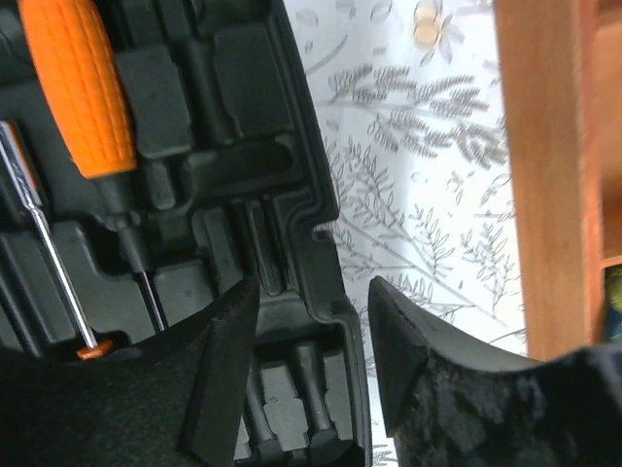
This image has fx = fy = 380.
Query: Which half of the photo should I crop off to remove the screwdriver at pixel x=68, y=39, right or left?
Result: Left
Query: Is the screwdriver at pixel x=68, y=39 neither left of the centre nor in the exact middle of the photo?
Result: No
